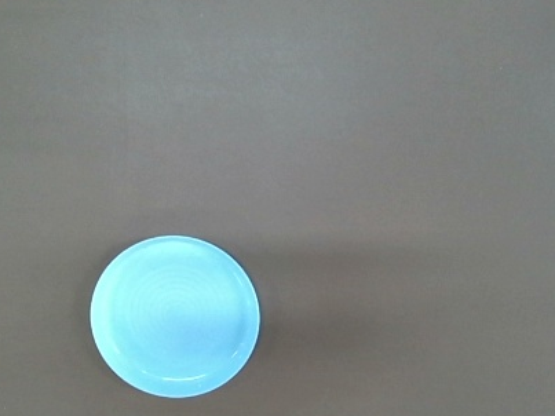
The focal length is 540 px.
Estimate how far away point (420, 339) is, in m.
0.606
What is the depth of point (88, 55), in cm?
54.8
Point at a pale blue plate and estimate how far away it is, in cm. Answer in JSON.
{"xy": [174, 309], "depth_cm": 59.8}
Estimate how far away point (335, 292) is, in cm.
59.7
